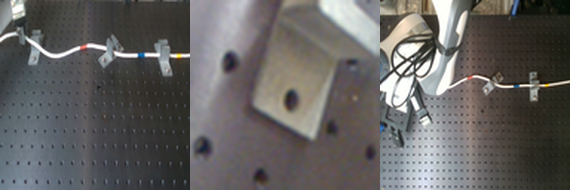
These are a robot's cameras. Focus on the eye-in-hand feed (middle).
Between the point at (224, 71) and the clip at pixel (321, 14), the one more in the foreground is the clip at pixel (321, 14).
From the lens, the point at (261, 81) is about 13 centimeters away.
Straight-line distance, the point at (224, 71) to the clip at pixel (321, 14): 5 centimeters.
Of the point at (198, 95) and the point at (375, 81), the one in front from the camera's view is the point at (198, 95).
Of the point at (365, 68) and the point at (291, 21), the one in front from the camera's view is the point at (291, 21).
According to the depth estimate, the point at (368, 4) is 15 centimeters from the camera.
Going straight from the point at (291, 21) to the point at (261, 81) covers 2 centimeters.
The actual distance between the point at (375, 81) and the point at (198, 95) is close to 8 centimeters.
